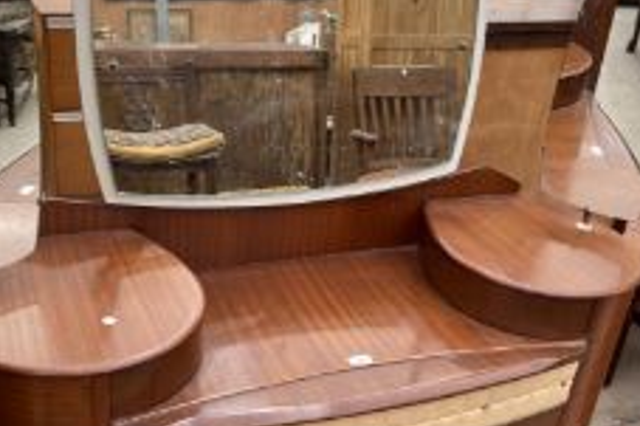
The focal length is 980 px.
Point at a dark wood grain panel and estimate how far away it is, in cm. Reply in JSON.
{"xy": [277, 221], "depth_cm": 183.3}
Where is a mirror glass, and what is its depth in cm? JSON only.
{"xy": [277, 43], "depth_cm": 158.6}
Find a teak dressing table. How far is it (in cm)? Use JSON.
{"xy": [277, 297], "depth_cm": 179.4}
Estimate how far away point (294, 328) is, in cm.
171.9
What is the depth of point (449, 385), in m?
1.66
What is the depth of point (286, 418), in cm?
155.9
